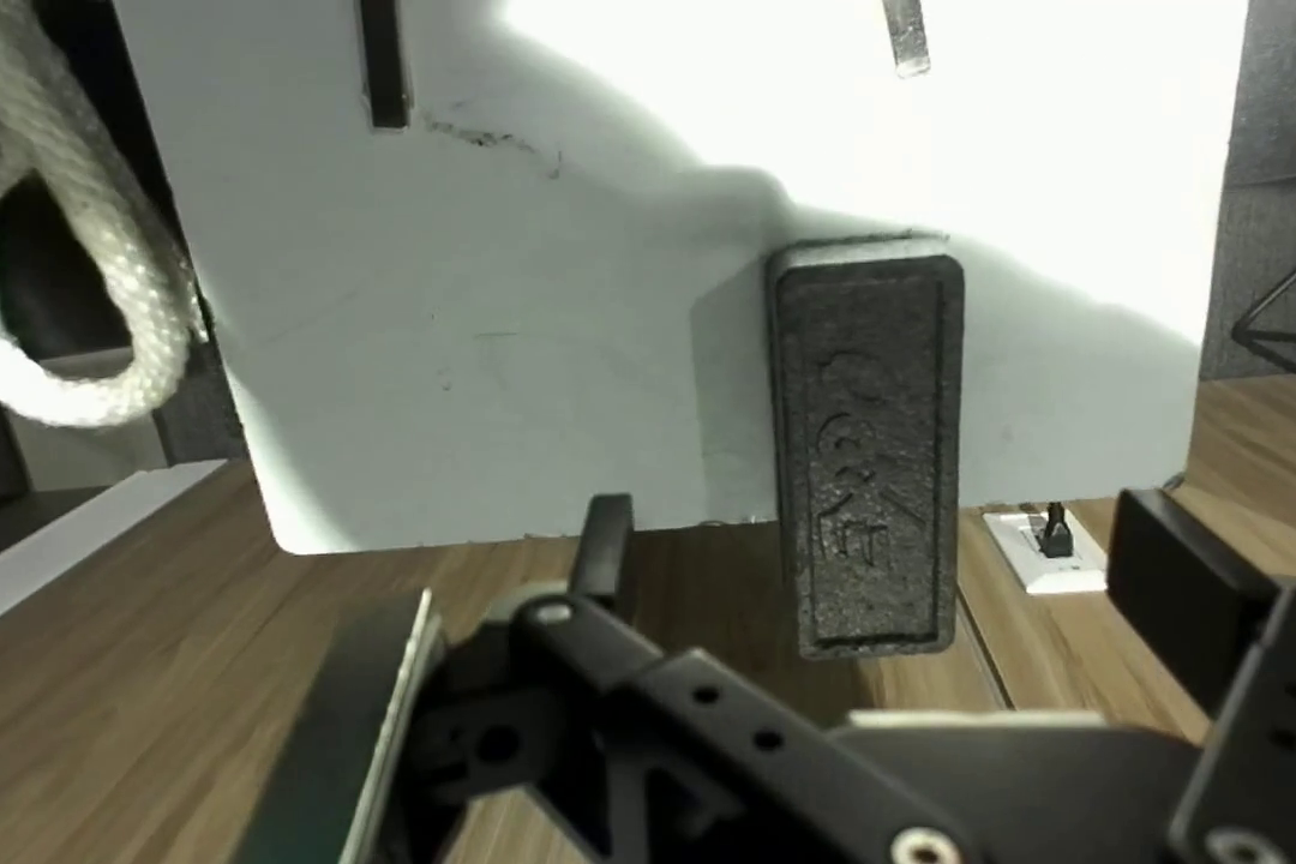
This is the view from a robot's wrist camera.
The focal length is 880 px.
Ranking the white outlet and the dark block by depth, the farther comes out as the white outlet.
Measured across, the dark block comes to 0.051 m.
The actual length of the dark block is close to 0.124 m.
Seen from the camera, the white plate lies at a depth of 0.267 m.
